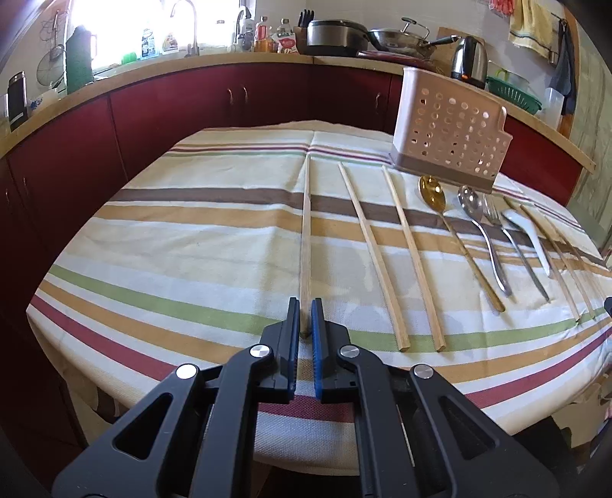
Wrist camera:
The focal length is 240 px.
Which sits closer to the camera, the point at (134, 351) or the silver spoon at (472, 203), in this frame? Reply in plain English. The point at (134, 351) is nearer.
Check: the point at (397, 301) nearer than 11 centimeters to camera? no
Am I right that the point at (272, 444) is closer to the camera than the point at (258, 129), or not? yes
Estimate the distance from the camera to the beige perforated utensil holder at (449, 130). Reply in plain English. Maybe 24.2 centimeters.
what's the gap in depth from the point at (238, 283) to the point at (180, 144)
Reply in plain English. Looks like 20.0 centimeters.
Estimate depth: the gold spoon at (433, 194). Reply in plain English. 23.1 centimeters from the camera.
